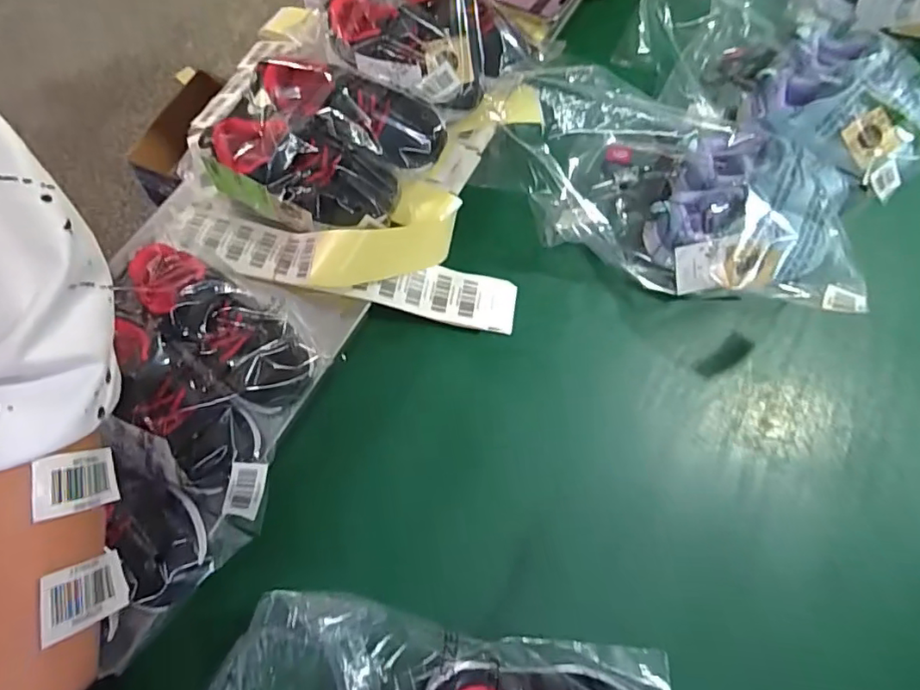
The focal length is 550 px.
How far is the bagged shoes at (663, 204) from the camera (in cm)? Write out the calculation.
Edges: (503, 130), (859, 271)
True span ≈ 36.2 cm
Span in pixels = √((859 − 503)² + (271 − 130)²) = 383 px
Distance = focal length × true span / span in pixels = 550 × 36.2 / 383 = 52.0 cm
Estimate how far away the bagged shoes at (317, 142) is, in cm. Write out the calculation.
Edges: (188, 138), (446, 138)
True span ≈ 24.2 cm
Span in pixels = 446 − 188 = 258 px
Distance = focal length × true span / span in pixels = 550 × 24.2 / 258 = 51.6 cm
